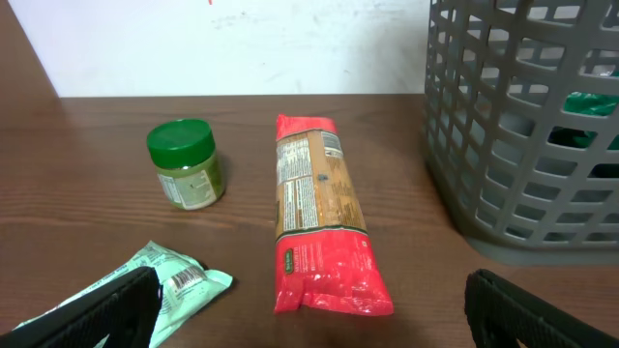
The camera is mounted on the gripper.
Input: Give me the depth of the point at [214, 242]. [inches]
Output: 12 in
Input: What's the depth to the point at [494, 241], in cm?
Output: 28 cm
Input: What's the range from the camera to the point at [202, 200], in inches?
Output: 14 in
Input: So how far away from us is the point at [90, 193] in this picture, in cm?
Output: 38 cm
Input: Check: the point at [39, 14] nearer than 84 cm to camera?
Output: yep
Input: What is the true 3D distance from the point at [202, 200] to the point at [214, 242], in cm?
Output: 6 cm
